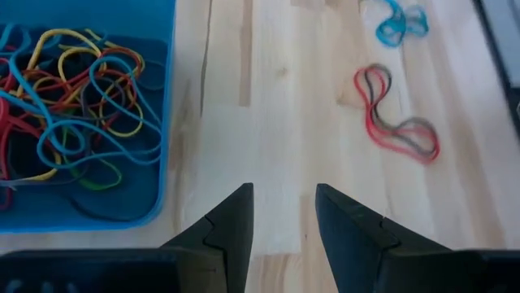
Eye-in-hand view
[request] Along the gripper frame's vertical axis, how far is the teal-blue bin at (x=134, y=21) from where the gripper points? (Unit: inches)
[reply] up: 3.2 in
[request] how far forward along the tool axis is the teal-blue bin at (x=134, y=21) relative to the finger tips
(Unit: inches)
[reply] 6.3 in
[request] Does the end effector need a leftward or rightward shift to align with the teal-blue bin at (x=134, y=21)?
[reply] left
